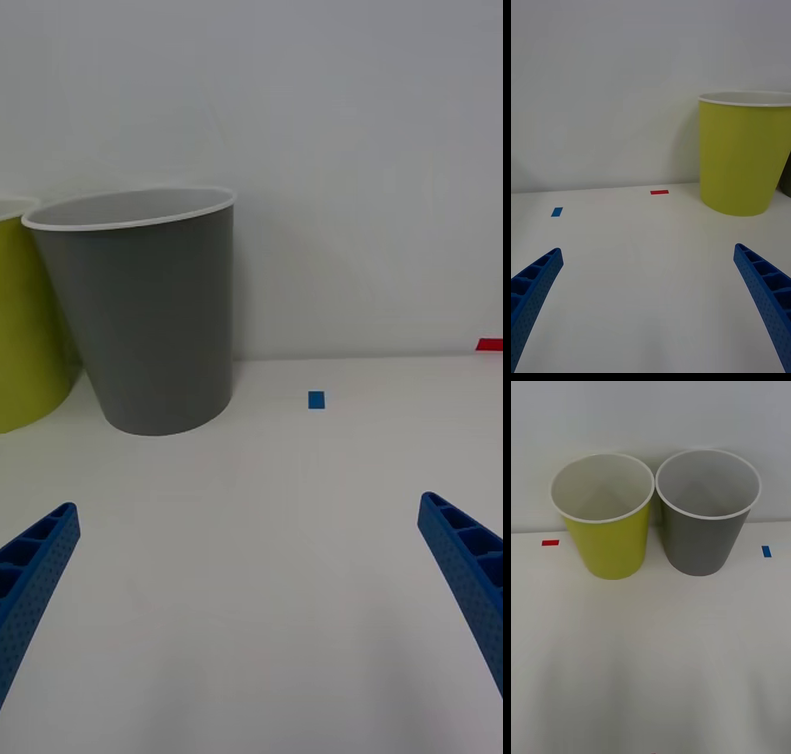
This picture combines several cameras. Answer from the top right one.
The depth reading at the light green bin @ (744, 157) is 42.0 centimeters.
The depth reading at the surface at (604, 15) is 44.7 centimeters.
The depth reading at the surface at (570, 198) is 57.9 centimeters.
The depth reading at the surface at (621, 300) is 31.2 centimeters.
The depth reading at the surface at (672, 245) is 41.4 centimeters.
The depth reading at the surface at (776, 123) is 37.6 centimeters.
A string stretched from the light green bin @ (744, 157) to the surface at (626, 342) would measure 34.7 centimeters.
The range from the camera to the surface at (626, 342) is 26.2 centimeters.
